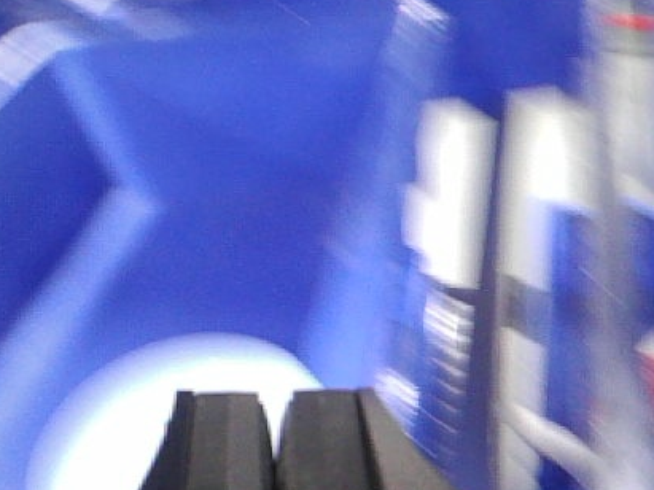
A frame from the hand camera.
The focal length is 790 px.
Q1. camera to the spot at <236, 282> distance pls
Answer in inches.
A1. 24.1 inches

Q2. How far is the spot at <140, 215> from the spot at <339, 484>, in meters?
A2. 0.635 meters

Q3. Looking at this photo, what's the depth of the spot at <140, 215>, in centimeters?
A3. 70.0 centimeters

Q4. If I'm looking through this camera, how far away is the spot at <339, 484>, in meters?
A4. 0.091 meters

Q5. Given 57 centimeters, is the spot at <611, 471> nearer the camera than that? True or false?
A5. true

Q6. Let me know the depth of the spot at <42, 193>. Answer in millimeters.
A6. 655 millimeters

